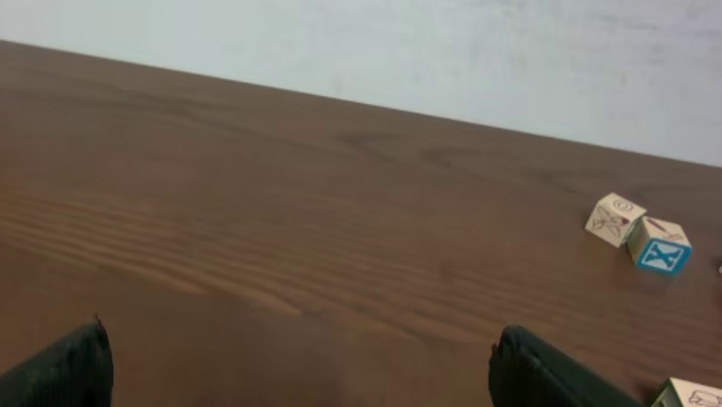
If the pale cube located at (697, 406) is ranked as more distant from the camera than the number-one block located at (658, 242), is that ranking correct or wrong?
wrong
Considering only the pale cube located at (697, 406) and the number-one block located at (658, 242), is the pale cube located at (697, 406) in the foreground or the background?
the foreground
